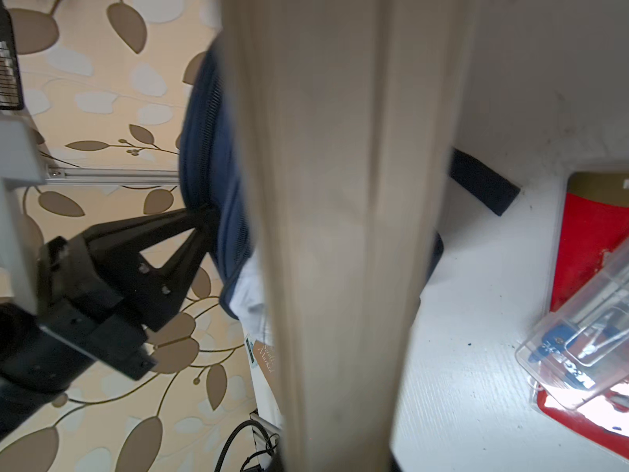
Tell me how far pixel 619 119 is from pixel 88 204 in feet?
3.449

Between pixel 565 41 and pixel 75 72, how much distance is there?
2.407 ft

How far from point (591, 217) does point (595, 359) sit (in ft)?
0.278

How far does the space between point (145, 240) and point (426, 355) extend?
10.79 inches

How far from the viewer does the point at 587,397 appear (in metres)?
0.163

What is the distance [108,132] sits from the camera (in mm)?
678

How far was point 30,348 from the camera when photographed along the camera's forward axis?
6.74 inches

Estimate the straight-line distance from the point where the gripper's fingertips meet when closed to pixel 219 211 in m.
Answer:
0.168

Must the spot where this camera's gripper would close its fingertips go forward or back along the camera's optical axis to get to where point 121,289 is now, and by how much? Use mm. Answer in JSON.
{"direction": "forward", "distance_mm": 95}

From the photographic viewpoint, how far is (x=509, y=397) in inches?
8.15

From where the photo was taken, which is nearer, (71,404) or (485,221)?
(485,221)

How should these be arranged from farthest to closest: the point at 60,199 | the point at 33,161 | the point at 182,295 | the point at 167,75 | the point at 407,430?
the point at 60,199 → the point at 167,75 → the point at 407,430 → the point at 182,295 → the point at 33,161

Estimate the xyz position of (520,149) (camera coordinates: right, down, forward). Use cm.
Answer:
(15.1, -6.0, 18.3)

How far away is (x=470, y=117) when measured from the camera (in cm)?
20.9

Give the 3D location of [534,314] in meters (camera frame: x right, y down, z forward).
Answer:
(0.164, 0.055, 0.187)

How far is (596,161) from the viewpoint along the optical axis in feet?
0.498

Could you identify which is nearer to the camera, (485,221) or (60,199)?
(485,221)

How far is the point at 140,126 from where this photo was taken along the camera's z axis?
68.0cm

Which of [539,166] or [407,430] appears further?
[407,430]

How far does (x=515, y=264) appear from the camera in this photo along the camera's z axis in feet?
0.635

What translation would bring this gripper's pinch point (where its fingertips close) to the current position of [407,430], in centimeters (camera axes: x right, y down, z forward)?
(10.3, 16.1, 20.6)

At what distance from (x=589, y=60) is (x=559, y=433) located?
23.7 cm

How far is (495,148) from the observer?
0.643 ft

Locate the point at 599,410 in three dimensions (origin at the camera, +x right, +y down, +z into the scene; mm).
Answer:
(182, 105, 159)

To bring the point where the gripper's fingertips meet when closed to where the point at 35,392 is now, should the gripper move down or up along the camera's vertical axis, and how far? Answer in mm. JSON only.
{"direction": "down", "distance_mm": 42}

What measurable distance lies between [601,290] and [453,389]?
0.155 metres

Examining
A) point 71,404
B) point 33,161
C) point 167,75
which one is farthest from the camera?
point 71,404
